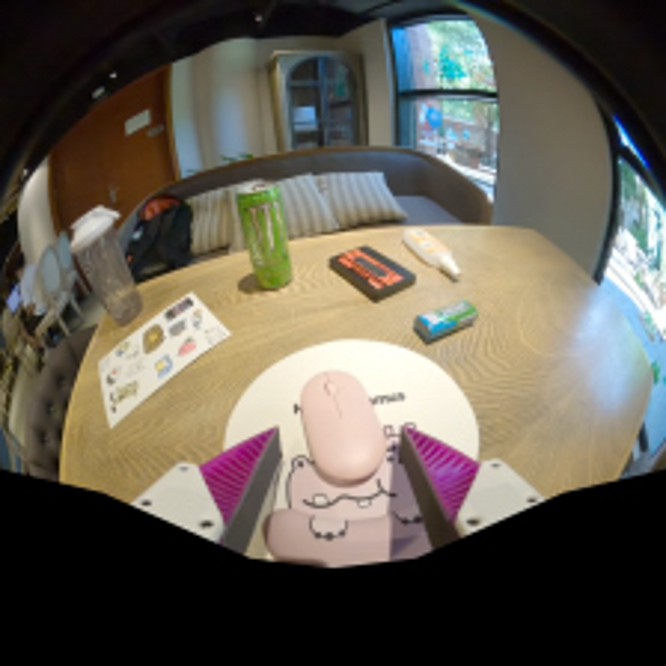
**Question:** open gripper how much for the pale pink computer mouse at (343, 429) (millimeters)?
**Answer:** 57 millimeters.

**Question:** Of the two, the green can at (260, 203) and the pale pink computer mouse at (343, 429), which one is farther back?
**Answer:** The green can.

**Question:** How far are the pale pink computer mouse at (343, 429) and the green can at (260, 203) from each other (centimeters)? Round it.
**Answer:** 27 centimeters.

